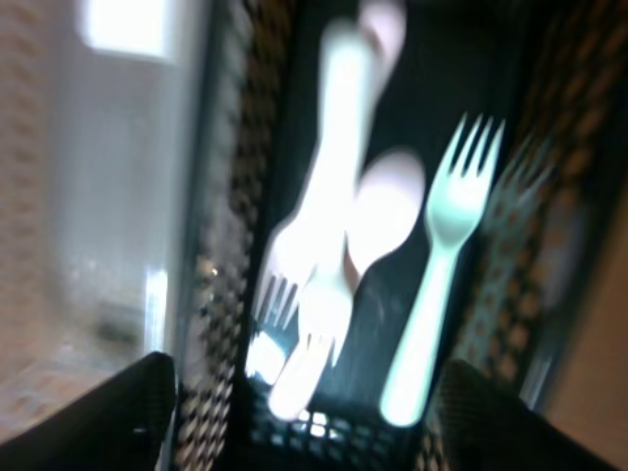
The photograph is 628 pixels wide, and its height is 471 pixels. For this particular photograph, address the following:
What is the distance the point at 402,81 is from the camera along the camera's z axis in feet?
0.65

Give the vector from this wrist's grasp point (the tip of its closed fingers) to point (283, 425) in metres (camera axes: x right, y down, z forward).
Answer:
(-0.016, 0.076, 0.152)

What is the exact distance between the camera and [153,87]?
216mm

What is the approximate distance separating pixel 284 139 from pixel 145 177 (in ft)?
0.27

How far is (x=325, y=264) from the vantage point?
0.22 m

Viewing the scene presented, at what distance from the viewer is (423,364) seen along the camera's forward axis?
21.9cm

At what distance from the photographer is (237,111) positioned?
0.499 ft

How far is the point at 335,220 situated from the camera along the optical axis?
212mm

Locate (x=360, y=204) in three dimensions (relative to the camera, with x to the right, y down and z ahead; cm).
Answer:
(2.2, -1.5, 20.8)

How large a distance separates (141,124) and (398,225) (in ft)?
0.47

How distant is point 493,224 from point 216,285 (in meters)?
0.13

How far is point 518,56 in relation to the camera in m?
0.19

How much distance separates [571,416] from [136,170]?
27.1cm

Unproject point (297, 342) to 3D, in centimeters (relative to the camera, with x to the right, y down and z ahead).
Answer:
(-0.9, 5.6, 22.4)

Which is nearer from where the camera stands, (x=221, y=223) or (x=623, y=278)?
(x=221, y=223)

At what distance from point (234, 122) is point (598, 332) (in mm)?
208

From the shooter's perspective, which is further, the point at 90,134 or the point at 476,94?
the point at 90,134

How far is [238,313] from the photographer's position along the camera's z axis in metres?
0.21

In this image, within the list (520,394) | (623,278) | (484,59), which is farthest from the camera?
(623,278)

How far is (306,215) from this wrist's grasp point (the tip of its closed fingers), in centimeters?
12.6

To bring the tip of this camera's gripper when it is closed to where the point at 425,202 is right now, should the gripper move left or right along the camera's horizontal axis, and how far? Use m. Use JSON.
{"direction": "right", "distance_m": 0.056}

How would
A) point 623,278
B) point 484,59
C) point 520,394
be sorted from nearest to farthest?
point 520,394 < point 484,59 < point 623,278

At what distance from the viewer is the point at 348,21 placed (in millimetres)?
193

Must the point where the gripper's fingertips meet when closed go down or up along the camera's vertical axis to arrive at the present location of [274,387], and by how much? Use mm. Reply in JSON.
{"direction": "down", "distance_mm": 49}

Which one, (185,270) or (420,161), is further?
(420,161)

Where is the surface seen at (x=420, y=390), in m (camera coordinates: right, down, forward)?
(0.056, 0.081, 0.223)

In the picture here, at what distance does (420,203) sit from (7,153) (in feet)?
0.66
